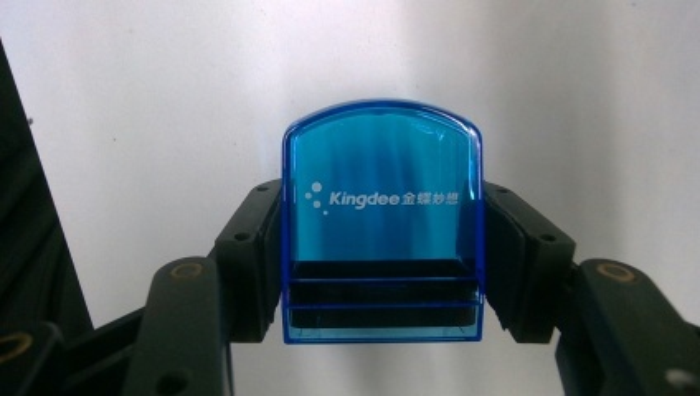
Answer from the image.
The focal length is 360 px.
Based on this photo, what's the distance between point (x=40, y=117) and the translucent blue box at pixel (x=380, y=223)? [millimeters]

129

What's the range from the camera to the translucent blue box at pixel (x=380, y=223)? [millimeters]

84

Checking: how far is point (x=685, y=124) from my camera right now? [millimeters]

124

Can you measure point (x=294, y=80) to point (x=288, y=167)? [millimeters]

53

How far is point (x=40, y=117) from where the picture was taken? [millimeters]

127

